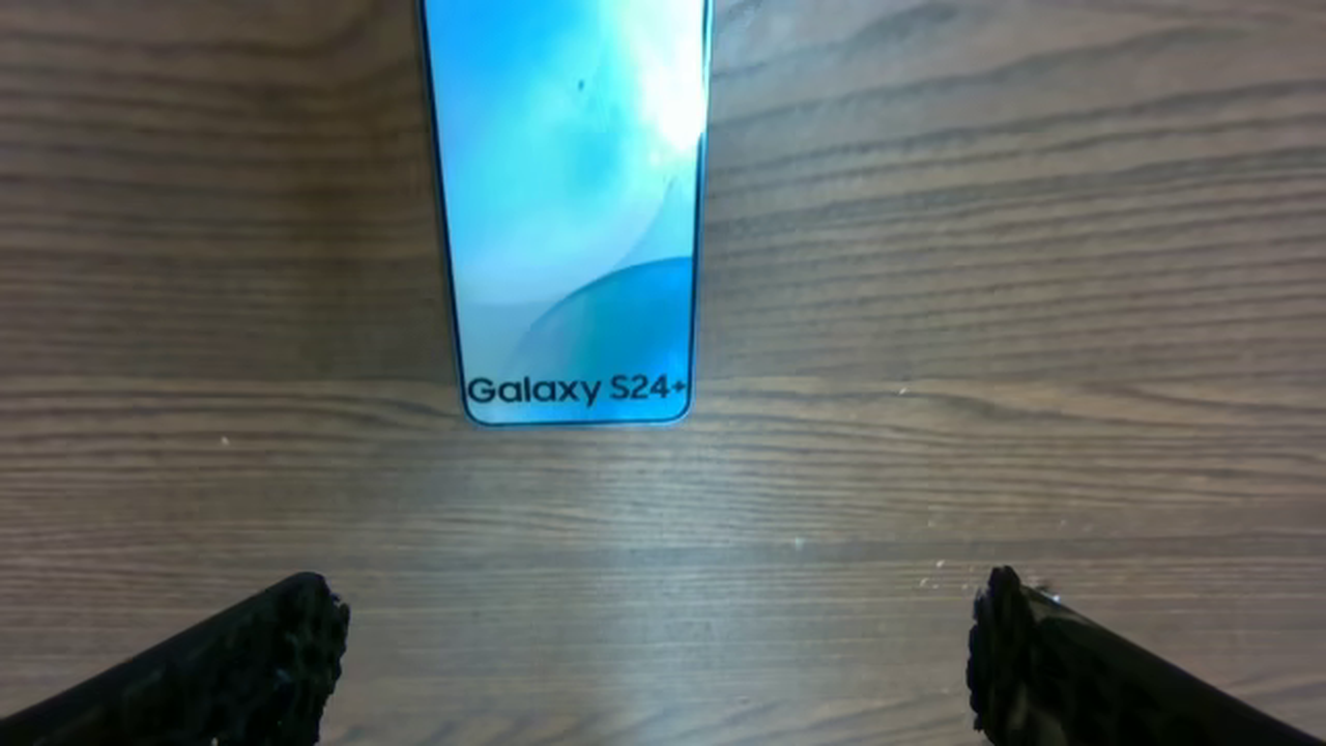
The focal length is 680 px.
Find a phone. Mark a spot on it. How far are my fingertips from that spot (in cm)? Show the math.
Where the fingertips would meet: pixel (657, 612), depth: about 9.5 cm
Phone: pixel (568, 79), depth: about 17.7 cm
Ahead = object depth - fingertip depth = 17.7 - 9.5 = 8.2 cm
Right of the fingertips: about -2.4 cm
Down from the fingertips: about -11.1 cm
Straight-line distance = sqrt(ahead^2 + right^2 + down^2) = sqrt(8.2^2 + (-2.4)^2 + (-11.1)^2) = 14.0 cm
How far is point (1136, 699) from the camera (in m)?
0.065
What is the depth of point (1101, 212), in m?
0.219
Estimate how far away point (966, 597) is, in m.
0.288
